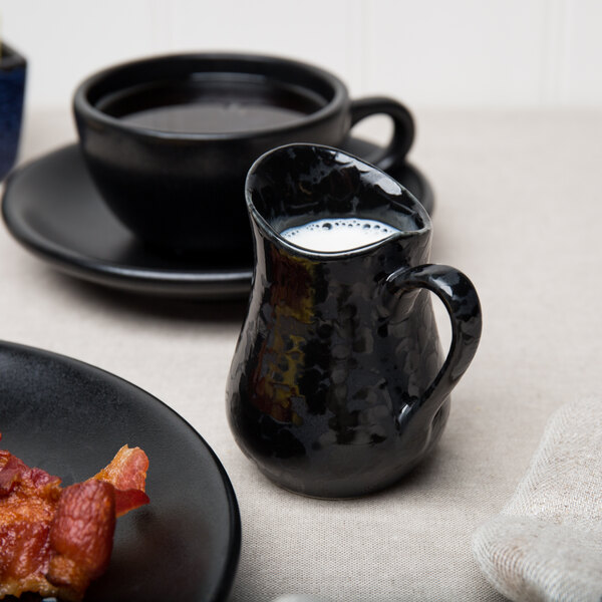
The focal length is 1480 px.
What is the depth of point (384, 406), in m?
0.409
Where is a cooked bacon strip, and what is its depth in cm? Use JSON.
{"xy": [81, 536], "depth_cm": 36.9}
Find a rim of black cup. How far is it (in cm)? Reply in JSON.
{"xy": [226, 58], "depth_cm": 59.2}
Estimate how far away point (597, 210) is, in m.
0.629
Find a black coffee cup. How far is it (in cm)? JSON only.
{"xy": [209, 137], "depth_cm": 50.9}
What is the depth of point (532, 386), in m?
0.491
